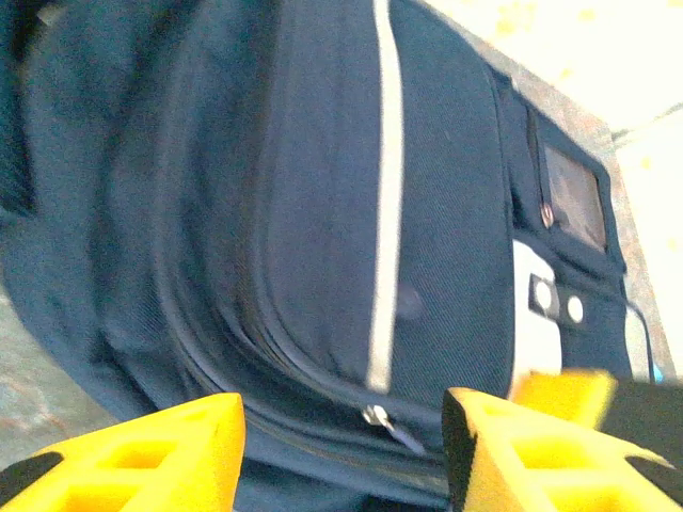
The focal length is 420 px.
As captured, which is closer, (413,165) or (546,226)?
(413,165)

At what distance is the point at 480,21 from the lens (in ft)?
1.605

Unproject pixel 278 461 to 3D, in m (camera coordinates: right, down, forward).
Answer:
(-0.022, 0.078, 0.160)

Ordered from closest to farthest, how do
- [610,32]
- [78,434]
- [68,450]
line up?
[68,450] → [78,434] → [610,32]

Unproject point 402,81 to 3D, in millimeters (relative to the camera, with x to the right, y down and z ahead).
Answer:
(34, -90, 213)

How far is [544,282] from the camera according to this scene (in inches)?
10.45

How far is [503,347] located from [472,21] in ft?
1.422

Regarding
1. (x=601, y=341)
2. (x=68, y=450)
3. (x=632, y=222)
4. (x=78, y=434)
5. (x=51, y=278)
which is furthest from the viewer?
(x=632, y=222)

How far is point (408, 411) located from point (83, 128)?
6.32 inches

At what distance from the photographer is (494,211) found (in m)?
0.237

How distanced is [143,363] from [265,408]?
0.051 metres

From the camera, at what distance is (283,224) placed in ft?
0.493

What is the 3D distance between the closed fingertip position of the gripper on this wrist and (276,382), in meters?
0.060

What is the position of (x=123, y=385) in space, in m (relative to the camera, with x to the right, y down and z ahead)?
(-0.082, 0.050, 0.161)

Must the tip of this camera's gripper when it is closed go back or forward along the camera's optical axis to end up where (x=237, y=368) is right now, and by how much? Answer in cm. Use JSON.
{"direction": "forward", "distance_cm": 4.8}

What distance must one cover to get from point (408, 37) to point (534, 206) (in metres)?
0.140

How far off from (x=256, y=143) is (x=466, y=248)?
11.8cm

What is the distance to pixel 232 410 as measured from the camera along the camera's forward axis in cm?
8.8

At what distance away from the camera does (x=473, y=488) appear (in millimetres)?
71

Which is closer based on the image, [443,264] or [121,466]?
[121,466]

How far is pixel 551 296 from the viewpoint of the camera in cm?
26.5

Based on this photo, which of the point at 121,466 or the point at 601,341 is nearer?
the point at 121,466

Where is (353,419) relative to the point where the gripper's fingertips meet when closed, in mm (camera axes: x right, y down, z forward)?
(6, 28, 68)

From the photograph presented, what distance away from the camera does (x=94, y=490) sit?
0.061 metres

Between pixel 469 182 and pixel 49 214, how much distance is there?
0.637 ft

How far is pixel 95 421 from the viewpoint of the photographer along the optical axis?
0.185 meters

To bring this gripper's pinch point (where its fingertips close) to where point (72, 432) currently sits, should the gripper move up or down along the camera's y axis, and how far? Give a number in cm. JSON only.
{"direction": "down", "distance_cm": 4.1}
